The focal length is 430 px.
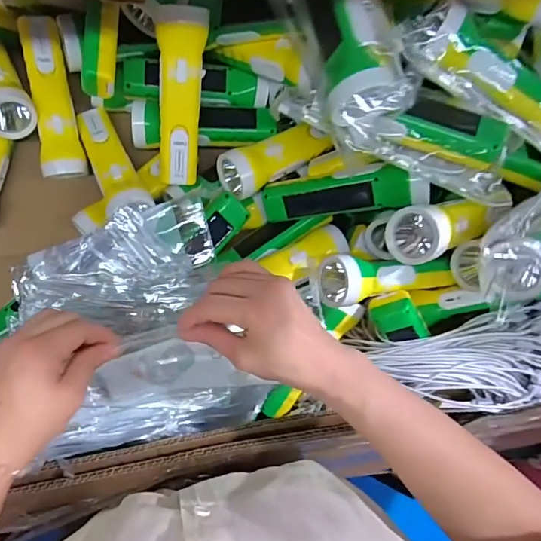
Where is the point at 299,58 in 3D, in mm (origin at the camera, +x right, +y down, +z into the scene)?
(21, -197, 443)

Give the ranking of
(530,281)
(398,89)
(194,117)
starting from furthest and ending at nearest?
1. (194,117)
2. (530,281)
3. (398,89)

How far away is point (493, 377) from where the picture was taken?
1.531ft

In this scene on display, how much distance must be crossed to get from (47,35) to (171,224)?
24.4cm

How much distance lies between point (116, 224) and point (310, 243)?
8.40 inches

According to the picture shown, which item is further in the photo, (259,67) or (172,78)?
(259,67)

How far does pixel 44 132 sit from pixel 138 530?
0.424 meters

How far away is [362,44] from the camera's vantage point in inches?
14.74

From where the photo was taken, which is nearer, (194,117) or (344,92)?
(344,92)

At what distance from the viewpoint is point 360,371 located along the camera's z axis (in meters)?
0.326

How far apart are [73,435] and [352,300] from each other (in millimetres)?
297

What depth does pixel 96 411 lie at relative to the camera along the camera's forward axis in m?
0.378

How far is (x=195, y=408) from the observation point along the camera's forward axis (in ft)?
1.337

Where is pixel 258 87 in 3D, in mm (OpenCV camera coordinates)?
(-20, -203, 520)

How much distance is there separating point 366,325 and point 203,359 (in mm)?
222

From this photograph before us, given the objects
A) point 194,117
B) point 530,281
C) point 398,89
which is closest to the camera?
point 398,89

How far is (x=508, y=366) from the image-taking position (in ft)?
1.552

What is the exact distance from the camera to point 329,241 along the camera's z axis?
0.500m

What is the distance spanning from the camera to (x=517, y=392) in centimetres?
47.7

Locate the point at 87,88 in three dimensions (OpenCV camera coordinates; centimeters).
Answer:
(-18.9, -18.1, 43.6)

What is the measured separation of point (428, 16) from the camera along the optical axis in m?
0.434

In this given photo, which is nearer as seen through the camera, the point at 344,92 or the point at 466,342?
the point at 344,92

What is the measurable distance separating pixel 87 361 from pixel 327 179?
1.009 ft
